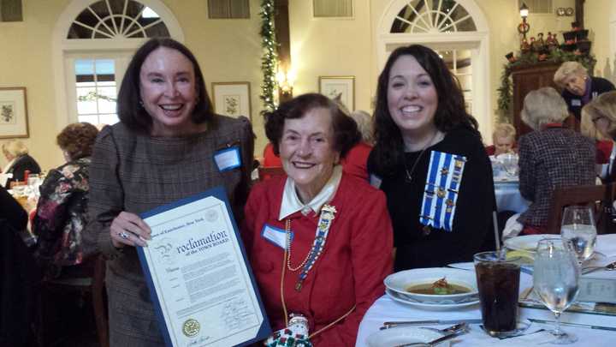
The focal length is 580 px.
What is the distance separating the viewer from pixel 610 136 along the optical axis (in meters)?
3.98

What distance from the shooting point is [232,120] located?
1.95 metres

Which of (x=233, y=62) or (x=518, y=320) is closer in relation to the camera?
(x=518, y=320)

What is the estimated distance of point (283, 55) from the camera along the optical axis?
8914 mm

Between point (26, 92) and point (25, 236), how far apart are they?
5.88m

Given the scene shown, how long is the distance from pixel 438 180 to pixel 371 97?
7.47m

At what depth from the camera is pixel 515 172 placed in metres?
4.44

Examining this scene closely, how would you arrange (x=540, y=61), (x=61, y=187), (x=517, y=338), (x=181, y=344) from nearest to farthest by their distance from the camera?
(x=517, y=338), (x=181, y=344), (x=61, y=187), (x=540, y=61)

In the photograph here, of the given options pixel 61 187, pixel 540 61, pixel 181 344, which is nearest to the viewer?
pixel 181 344

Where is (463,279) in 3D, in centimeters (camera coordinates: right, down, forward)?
(39, 27, 148)

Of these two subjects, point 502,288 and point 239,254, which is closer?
point 502,288

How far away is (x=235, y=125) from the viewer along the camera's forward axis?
194cm

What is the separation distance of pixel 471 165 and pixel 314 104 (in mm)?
568

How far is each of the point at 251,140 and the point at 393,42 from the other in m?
7.69

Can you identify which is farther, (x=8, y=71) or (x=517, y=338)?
(x=8, y=71)

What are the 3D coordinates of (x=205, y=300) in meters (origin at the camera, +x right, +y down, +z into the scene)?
(-0.28, 0.35, 1.60)

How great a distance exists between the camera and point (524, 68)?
8750 mm

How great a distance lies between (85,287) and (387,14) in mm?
7017

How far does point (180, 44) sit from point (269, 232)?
638mm

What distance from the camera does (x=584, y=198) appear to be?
3.00 m

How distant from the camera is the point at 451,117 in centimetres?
198

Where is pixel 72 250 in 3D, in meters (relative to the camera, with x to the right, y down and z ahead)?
(-1.38, 0.45, 3.43)

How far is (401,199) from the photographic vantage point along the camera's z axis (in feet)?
6.62
